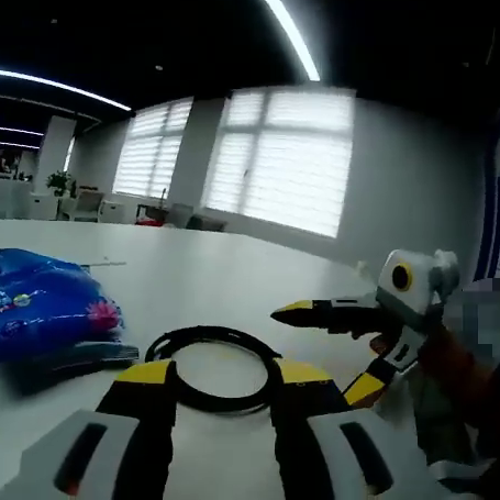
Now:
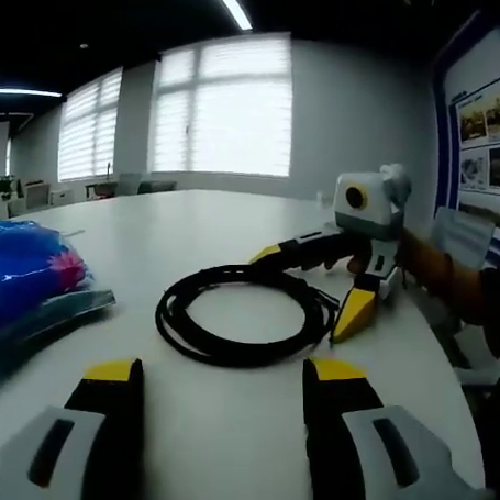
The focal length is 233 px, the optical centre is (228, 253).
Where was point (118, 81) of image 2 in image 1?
[187, 110]
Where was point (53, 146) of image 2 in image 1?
[114, 157]
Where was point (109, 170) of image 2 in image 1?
[163, 195]
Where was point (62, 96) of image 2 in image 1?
[131, 110]
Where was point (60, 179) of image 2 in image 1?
[115, 191]
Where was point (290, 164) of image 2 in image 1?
[339, 225]
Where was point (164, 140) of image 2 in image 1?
[222, 178]
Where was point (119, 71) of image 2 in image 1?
[189, 101]
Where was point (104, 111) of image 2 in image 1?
[169, 136]
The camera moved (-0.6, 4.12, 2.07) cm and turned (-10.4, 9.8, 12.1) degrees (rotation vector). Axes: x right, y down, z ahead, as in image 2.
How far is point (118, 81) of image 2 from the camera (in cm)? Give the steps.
Match in image 1: (187, 110)
Lens distortion: too large to triangulate
Estimated depth: about 256.6 cm
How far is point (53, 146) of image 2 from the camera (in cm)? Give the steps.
Match in image 1: (114, 157)
Lens distortion: too large to triangulate
Estimated depth: about 337.8 cm
